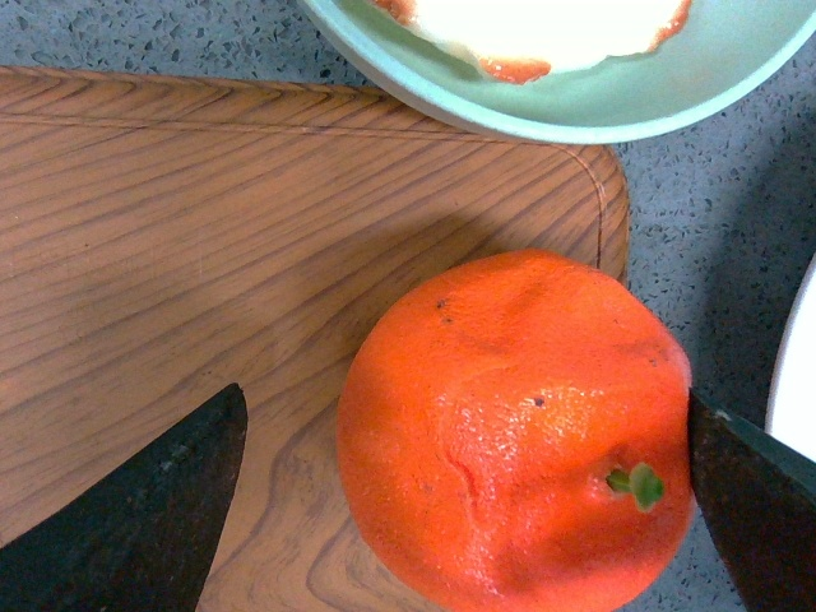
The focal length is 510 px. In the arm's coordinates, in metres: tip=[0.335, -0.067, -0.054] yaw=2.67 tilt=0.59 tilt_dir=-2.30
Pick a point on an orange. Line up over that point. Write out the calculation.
Orange: pixel (510, 432)
Going straight down, the gripper lands at: (458, 405)
Error right in the image ≈ 0.004 m
Error up in the image ≈ -0.003 m
Image right, in the arm's axes = (cos(yaw), sin(yaw)) = (cos(2.67), sin(2.67)) = (-0.891, 0.454)
Image up, in the arm's axes = (-sin(yaw), cos(yaw)) = (-0.454, -0.891)
Move = error right × image right + error up × image up = 0.004 × (-0.891, 0.454) + (-0.003) × (-0.454, -0.891) = (-0.002, 0.004) m
Target = tip + move = (0.335, -0.067) + (-0.002, 0.004) = (0.333, -0.063) m
Length of the move = √((-0.002)² + 0.004²) = 0.004 m
Lined up before the move (within 0.02 m)? 0.004 < 0.02, so yes
